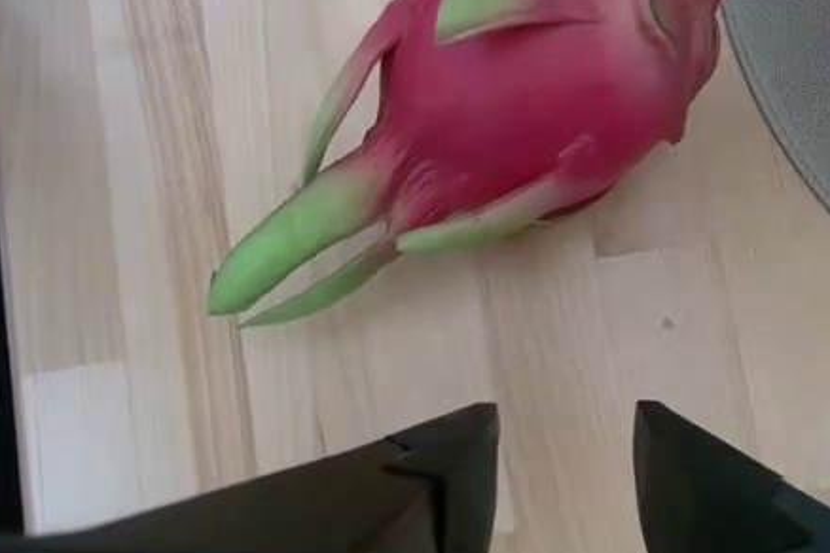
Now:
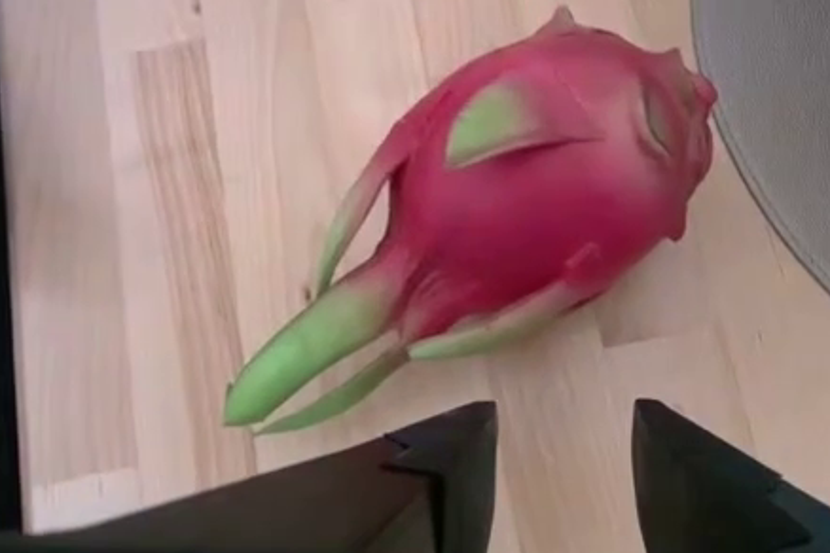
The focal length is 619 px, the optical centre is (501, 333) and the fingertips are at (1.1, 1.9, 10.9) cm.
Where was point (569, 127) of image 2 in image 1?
[567, 6]
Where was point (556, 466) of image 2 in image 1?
[543, 374]
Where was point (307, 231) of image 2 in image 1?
[298, 128]
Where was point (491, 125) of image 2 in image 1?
out of view
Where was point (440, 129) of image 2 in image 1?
[433, 4]
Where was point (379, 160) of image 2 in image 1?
[371, 39]
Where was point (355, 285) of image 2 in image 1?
[343, 172]
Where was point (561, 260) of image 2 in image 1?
[554, 152]
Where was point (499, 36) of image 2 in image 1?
out of view
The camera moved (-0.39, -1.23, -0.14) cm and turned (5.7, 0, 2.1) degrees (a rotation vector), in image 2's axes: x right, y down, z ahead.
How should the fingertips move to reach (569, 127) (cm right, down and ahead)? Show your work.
Match in image 1: (567, 6)
Lens distortion: small
Corrected for the turn = (567, 6) rotated by (-5.7, 0, -2.1) degrees = (554, 79)
Shift in y = 79 - 127 = -48 px
Pixels from centre = 79 - 333 = -254 px
Depth = (focal length * move down - pixels from centre * move ahead) / shift = (619 * (-1.23) - (-254) * (-0.14)) / (-48) = (-761.37 - 35.56) / (-48) = -796.93 / (-48) = 16.6 cm
Right of the camera = (x - centre x) * depth / focal length = (569 - 501) * 16.6 / 619 = 1.8 cm
Down from the camera = (y - centre y) * depth / focal length = (127 - 333) * 16.6 / 619 = -5.5 cm
From the fingertips = (right, down, depth) - fingertips = (1.8, -5.5, 16.6) - (1.1, 1.9, 10.9) = (0.7, -7.4, 5.7) cm
Is that point where the fingertips would close? no
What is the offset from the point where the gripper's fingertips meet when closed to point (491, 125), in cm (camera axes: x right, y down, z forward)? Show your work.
Match in image 1: out of view, so can't triangulate
Depth: about 14.7 cm
Right of the camera = (x - centre x) * depth / focal length = (491 - 501) * 14.7 / 619 = -0.2 cm
Down from the camera = (y - centre y) * depth / focal length = (125 - 333) * 14.7 / 619 = -4.9 cm
From the fingertips = (right, down, depth) - fingertips = (-0.2, -4.9, 14.7) - (1.1, 1.9, 10.9) = (-1.3, -6.8, 3.8) cm
Is that point where the fingertips would close? no
